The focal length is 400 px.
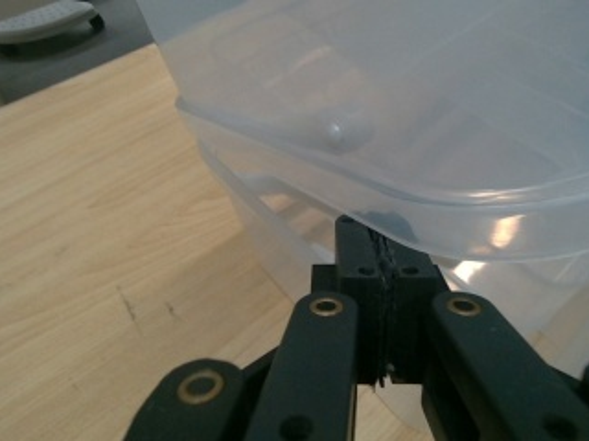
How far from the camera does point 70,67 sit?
60.54 inches

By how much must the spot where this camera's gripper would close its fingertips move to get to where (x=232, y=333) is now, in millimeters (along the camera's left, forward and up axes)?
(56, 130, -60)

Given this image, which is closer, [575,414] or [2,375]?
[575,414]

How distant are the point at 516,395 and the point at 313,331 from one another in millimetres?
31

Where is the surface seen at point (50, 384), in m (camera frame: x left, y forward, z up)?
(0.138, 0.238, -0.094)

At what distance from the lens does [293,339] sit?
65 mm

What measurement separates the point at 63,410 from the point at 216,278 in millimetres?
107

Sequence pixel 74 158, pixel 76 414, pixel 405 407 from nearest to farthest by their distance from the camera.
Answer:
pixel 405 407 → pixel 76 414 → pixel 74 158

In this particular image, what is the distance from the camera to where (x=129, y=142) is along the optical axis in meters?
0.356

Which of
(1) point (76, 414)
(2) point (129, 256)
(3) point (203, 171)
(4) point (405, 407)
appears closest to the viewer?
(4) point (405, 407)

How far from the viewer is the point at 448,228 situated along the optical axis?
0.402 feet

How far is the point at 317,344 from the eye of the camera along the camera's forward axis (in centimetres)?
6.3

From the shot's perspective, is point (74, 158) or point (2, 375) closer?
point (2, 375)

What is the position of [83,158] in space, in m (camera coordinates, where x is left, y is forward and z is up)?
(0.176, 0.350, 0.052)

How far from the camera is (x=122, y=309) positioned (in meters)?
0.261

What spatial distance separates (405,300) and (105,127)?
1.193 feet

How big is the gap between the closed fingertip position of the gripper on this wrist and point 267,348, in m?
0.143

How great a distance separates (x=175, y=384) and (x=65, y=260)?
0.271 m

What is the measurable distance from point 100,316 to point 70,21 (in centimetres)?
174.1

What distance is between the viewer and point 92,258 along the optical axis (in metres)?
0.288

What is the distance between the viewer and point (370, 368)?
8.1 centimetres

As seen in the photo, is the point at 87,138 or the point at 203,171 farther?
the point at 87,138

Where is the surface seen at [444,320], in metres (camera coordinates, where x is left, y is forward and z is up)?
(-0.026, 0.067, -0.017)

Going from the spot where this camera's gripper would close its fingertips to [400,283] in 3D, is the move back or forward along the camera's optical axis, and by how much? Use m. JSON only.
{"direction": "back", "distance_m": 0.033}

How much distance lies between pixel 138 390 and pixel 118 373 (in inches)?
0.66

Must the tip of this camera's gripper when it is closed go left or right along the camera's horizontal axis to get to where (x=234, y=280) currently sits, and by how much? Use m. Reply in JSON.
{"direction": "left", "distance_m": 0.058}

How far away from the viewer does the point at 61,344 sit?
25.2 centimetres
